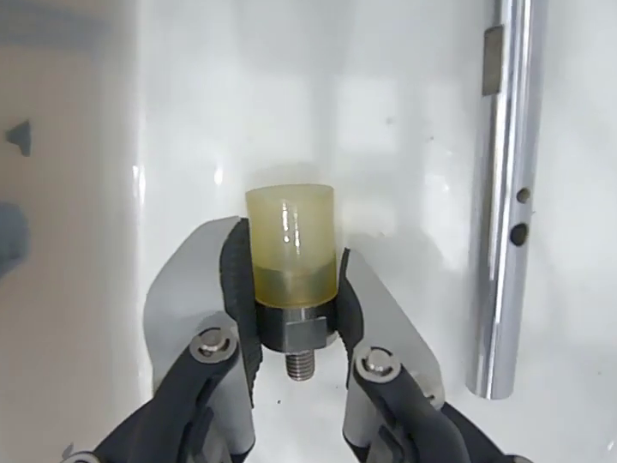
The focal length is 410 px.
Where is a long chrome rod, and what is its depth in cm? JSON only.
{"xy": [510, 92], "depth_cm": 10.3}
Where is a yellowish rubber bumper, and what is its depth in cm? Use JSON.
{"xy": [289, 247], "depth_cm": 11.2}
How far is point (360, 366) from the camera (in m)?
0.089
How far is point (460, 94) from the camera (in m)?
0.110
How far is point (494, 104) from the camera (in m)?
0.106
